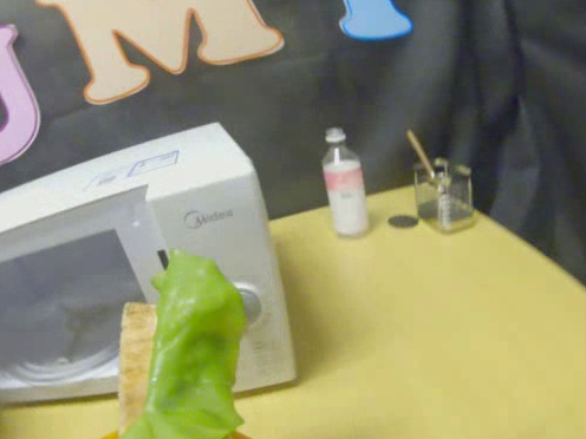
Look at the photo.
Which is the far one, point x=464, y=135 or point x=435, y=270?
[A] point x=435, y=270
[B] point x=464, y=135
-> [B]
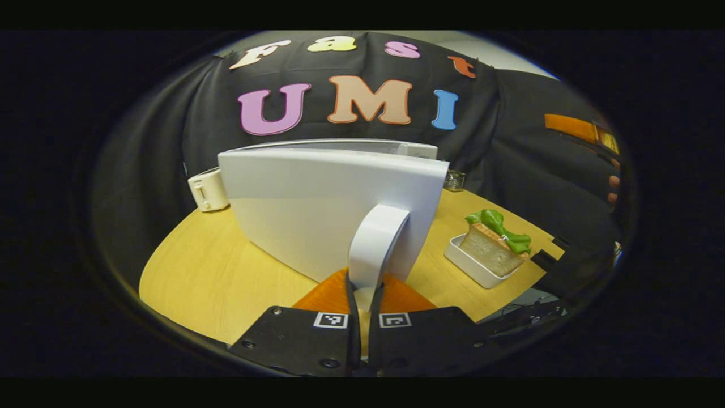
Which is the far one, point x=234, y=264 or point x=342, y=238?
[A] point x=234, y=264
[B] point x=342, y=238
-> [A]
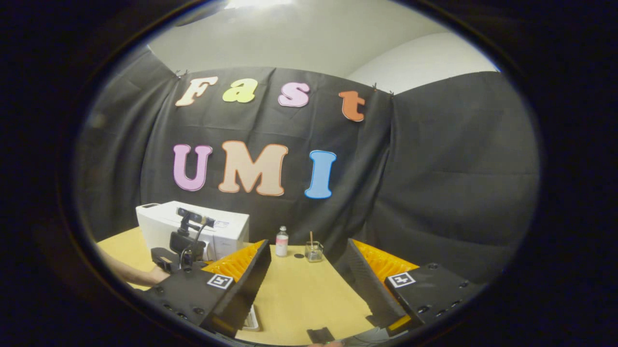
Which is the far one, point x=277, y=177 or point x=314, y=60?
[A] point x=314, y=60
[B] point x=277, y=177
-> [A]
